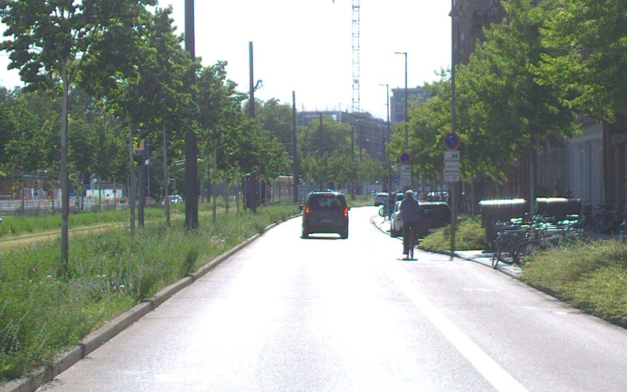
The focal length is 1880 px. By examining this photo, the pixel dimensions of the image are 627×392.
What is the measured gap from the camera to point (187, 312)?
2509 cm

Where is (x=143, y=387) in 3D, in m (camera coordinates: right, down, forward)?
(-1.39, 1.55, 15.35)

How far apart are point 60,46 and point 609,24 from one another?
1397 centimetres

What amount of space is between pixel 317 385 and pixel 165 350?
348 cm

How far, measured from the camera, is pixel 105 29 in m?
26.7

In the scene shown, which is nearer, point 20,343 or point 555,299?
point 20,343

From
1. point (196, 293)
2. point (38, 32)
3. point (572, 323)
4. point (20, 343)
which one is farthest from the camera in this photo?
point (196, 293)

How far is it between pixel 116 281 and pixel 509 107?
106 ft

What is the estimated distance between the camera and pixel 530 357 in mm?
19158

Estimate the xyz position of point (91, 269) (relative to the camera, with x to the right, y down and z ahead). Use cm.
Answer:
(-315, 104, 2676)

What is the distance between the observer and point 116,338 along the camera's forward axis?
63.1ft

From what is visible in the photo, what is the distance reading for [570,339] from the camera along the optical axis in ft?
71.1

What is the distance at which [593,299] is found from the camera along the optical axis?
28.1 meters

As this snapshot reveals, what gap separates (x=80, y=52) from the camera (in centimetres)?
2632

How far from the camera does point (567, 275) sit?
32915 millimetres

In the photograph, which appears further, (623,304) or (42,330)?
(623,304)

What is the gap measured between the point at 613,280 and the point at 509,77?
27.6 m

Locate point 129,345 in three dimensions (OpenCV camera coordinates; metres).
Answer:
(-1.90, 1.53, 19.39)

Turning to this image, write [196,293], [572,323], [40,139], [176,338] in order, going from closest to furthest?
1. [176,338]
2. [572,323]
3. [196,293]
4. [40,139]

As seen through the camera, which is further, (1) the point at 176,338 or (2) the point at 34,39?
(2) the point at 34,39

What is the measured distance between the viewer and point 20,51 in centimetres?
2669

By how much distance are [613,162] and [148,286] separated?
50627mm

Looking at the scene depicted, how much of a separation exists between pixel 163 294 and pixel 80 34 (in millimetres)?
3766
